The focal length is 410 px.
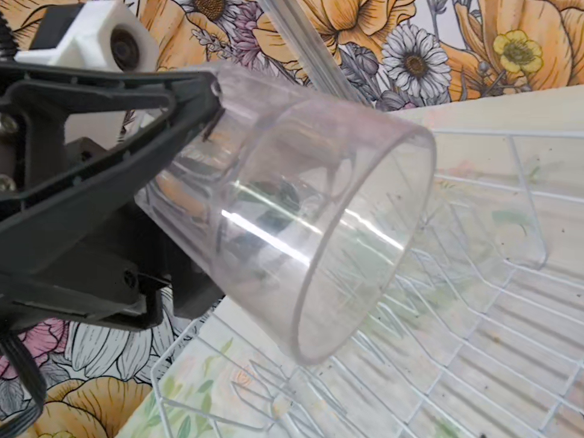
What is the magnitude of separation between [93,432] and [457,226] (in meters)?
0.620

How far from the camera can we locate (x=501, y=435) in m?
0.257

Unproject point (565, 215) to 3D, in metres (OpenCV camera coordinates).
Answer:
(0.247, -0.003, 0.336)

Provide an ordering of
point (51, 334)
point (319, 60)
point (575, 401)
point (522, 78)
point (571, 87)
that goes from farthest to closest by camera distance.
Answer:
1. point (319, 60)
2. point (51, 334)
3. point (522, 78)
4. point (571, 87)
5. point (575, 401)

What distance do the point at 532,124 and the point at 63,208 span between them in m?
0.479

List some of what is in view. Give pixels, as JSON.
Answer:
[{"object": "clear glass tumbler", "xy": [291, 233]}]

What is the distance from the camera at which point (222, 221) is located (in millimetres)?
129

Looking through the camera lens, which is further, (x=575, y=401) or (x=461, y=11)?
(x=461, y=11)

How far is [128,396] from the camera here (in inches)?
26.74

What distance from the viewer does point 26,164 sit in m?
0.140

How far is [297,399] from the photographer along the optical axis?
41.2 centimetres

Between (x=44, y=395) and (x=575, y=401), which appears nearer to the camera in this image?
(x=44, y=395)

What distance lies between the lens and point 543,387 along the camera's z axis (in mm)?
239

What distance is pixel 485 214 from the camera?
402 millimetres

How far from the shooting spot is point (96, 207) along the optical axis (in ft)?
0.426

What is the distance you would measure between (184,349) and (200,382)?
10.4 centimetres

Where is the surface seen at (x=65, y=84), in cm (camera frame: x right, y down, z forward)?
(-6.9, -3.9, 14.1)

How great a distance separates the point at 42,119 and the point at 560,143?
44.2 cm
